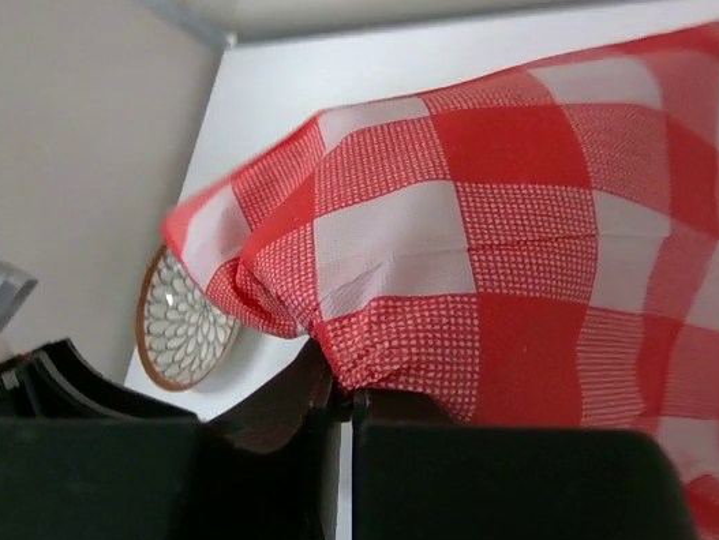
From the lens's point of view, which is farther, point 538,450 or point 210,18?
point 210,18

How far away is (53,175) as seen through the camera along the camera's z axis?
660 millimetres

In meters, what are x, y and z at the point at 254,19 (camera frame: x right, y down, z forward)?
(-0.132, -0.314, 0.665)

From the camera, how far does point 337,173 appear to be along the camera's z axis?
13.7 cm

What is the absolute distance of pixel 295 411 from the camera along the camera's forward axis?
82 mm

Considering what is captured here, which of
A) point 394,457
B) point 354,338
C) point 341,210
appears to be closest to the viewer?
point 394,457

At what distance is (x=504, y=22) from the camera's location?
473mm

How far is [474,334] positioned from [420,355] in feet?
0.047

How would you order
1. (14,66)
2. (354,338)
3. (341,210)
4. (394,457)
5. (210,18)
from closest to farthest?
(394,457), (354,338), (341,210), (14,66), (210,18)

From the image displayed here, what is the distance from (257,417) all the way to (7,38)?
2.287ft

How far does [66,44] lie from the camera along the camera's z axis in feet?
2.088

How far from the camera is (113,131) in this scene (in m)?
0.701

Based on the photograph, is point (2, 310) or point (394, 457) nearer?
point (394, 457)

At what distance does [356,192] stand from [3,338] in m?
0.288

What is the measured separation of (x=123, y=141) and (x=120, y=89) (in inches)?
2.61

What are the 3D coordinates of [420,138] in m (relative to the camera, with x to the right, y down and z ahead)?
(0.016, -0.035, 0.142)

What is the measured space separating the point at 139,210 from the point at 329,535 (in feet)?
2.436

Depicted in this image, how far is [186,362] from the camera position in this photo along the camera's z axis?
64.7 cm

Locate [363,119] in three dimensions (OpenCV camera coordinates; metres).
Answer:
(0.001, -0.042, 0.149)

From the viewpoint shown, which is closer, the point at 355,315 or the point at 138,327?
the point at 355,315

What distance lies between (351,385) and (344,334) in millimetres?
13

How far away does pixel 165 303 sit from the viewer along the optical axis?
2.276 feet

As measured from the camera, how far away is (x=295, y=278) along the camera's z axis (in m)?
0.117
